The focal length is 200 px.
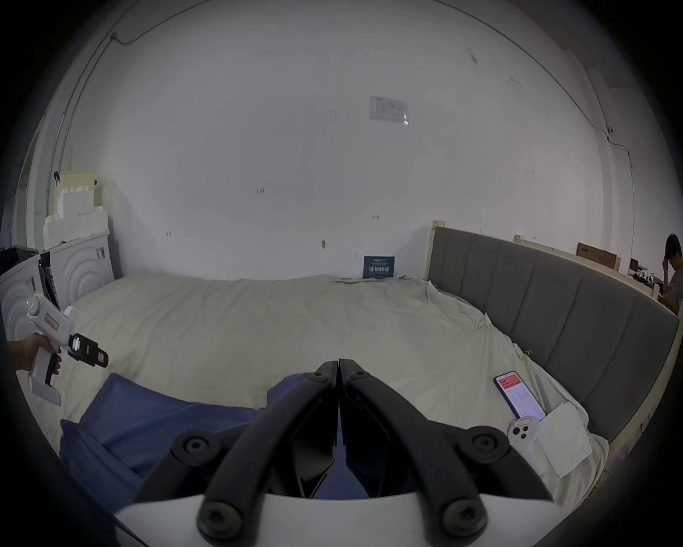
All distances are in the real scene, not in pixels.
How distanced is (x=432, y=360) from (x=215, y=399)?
0.494 m

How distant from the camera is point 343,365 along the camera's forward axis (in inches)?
3.84

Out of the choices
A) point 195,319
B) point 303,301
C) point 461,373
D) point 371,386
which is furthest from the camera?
point 303,301

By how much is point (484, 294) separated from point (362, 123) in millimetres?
994

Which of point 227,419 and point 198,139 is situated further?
point 198,139

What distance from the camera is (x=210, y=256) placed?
1.004 m

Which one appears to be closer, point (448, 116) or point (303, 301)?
point (303, 301)

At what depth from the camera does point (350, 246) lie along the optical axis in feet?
3.515

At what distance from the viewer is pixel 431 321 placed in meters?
0.605

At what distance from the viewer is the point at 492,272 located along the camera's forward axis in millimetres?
564

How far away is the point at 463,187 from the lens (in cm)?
101.9

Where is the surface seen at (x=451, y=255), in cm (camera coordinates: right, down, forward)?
(49.1, -8.2, 81.7)

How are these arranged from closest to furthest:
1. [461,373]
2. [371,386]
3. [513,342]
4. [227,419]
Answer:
[371,386] < [227,419] < [461,373] < [513,342]

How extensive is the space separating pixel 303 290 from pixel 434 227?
748 mm

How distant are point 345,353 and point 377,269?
704 millimetres

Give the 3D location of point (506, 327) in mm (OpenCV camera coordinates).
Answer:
(504, 164, 474)

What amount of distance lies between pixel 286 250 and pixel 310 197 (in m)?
0.305

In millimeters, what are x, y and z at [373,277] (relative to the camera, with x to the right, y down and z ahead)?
(177, 17, 1130)

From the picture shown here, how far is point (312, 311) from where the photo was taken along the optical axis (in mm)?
689

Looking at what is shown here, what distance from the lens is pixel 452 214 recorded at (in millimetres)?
1065

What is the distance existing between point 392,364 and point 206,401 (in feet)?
1.369

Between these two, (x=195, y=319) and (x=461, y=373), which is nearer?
(x=461, y=373)

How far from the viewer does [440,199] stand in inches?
40.65
